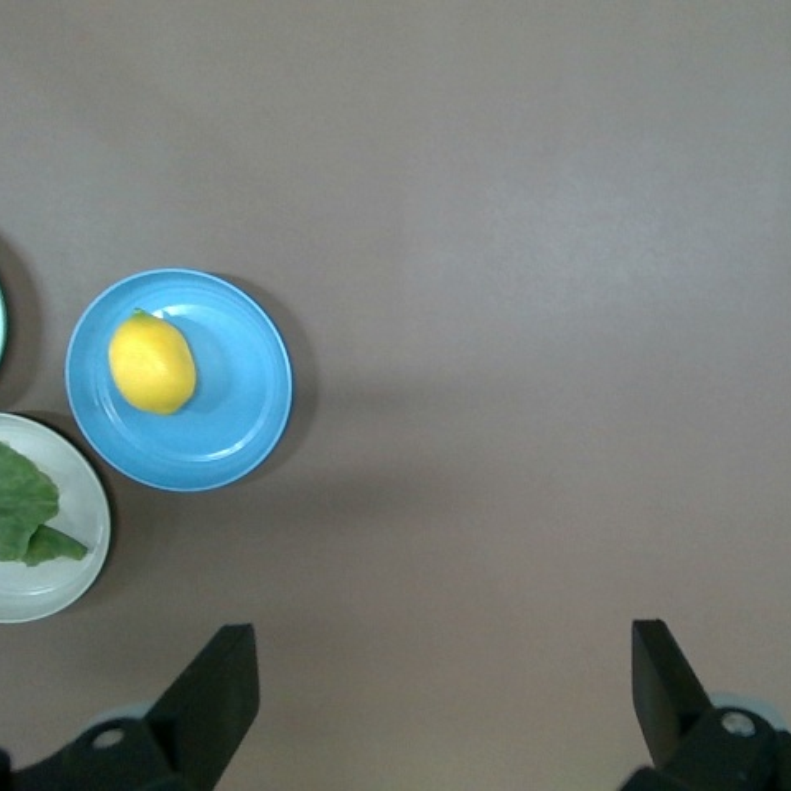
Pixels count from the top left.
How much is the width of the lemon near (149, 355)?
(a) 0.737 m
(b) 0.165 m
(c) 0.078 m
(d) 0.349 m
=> c
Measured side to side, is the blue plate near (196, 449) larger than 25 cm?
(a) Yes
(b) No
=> b
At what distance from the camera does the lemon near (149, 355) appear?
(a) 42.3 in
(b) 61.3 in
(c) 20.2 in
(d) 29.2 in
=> c
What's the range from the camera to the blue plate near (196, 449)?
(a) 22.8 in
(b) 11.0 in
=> a
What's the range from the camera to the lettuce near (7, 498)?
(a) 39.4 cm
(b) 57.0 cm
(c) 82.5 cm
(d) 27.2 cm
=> b
